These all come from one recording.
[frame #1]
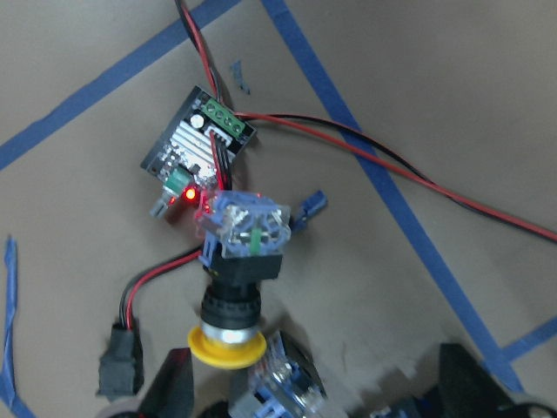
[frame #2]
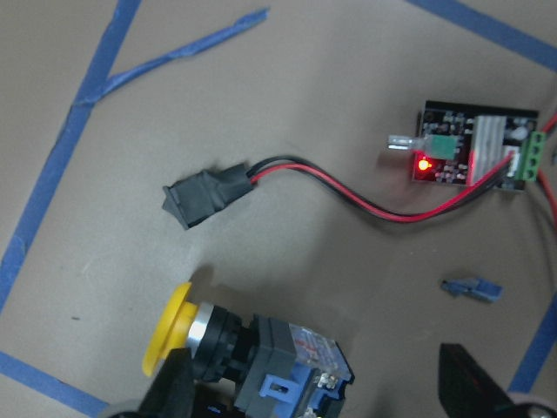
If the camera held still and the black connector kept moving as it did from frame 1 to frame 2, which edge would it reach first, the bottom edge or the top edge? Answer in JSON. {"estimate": "the top edge"}
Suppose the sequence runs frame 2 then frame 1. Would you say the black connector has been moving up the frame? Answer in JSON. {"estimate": "no"}
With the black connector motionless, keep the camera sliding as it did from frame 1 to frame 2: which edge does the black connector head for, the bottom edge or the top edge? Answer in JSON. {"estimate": "the top edge"}
